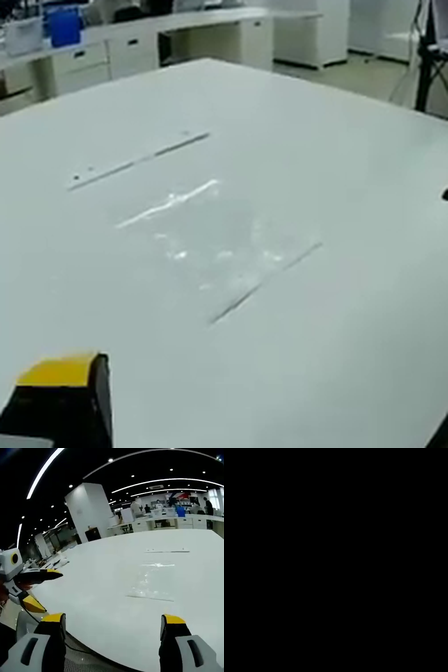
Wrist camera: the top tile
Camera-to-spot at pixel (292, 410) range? roughly 27.4 centimetres
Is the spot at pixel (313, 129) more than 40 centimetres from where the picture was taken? yes
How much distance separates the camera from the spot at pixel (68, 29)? roughly 216.0 centimetres
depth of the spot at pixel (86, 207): roughly 54.2 centimetres
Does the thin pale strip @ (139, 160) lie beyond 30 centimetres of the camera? yes
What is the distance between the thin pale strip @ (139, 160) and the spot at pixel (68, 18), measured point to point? roughly 213.7 centimetres
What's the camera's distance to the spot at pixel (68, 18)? roughly 212.7 centimetres
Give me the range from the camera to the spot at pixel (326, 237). roughly 44.9 centimetres
